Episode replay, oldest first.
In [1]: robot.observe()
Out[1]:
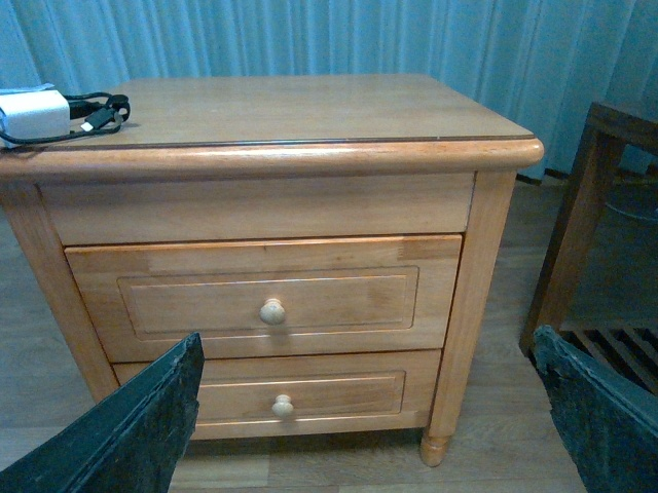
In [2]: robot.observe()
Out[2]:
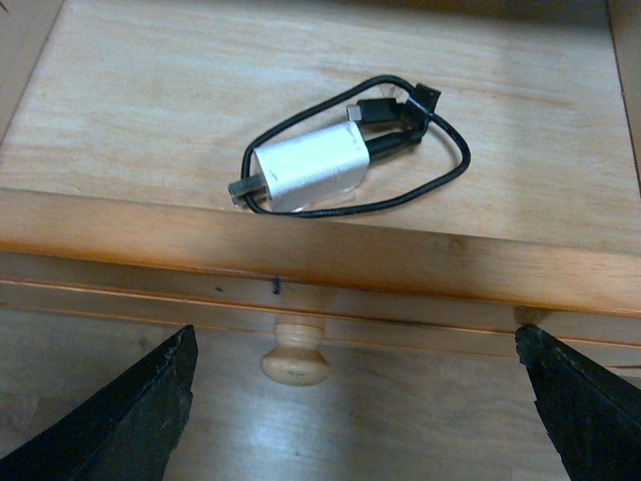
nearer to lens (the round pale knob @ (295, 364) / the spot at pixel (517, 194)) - The round pale knob @ (295, 364)
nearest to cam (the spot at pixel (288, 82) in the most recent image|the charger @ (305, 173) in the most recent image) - The charger @ (305, 173) in the most recent image
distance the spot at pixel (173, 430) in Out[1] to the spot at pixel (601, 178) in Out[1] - 71.1cm
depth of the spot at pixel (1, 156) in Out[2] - 20.0cm
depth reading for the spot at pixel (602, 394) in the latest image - 7.3cm
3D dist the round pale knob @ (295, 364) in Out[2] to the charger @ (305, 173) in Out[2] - 7.9cm
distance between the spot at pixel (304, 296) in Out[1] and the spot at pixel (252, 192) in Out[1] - 12.1cm
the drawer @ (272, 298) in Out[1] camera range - 41.1cm
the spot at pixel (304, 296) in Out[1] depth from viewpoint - 41.2cm
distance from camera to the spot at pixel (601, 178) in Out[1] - 61.8cm
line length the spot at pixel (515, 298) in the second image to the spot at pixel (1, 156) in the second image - 24.0cm
